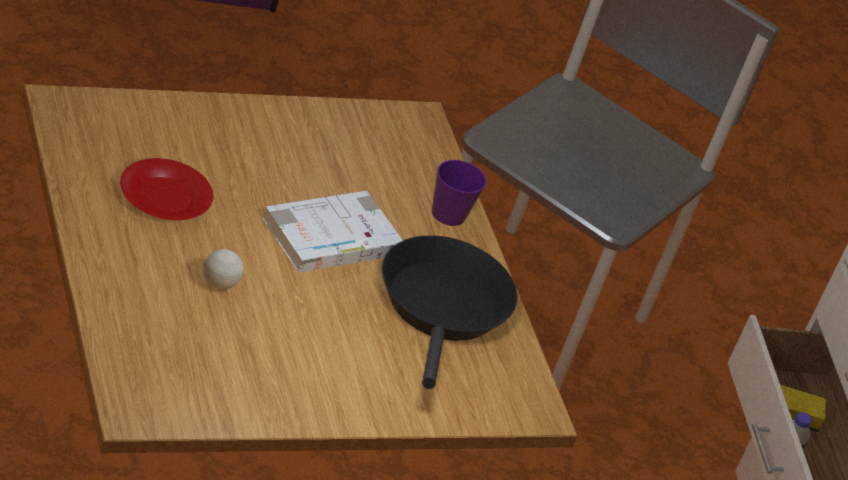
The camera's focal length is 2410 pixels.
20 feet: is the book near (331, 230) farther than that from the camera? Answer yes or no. No.
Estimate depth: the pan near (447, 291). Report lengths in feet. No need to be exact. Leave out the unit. 14
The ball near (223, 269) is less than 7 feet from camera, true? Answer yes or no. No.
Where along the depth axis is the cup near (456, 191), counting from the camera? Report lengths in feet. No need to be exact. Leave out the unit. 14
